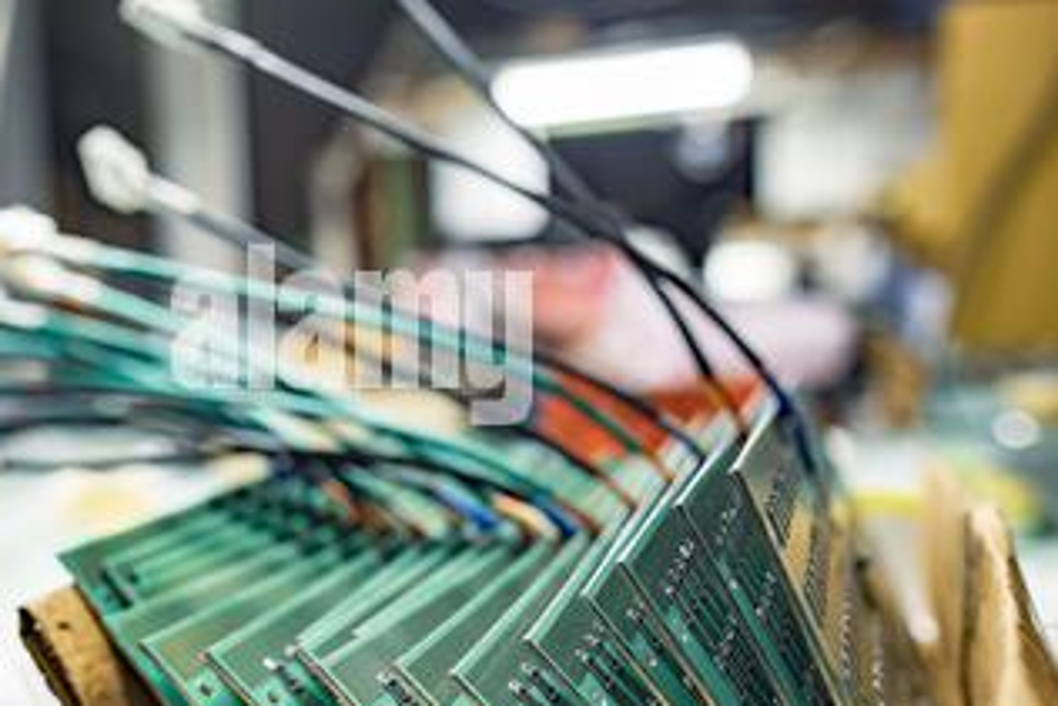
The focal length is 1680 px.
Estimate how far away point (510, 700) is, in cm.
30.1
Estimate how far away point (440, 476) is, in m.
0.404
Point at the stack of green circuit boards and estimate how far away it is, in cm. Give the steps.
Pixel: (544, 664)
Endpoints: (102, 617), (925, 697)
Span in pixels = √((925 - 102)² + (697 - 617)²) = 827 px
Physical span ≈ 15.4 cm
Depth = focal length · physical span / span in pixels = 1680 · 15.4 / 827 = 31.3 cm
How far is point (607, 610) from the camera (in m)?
0.301
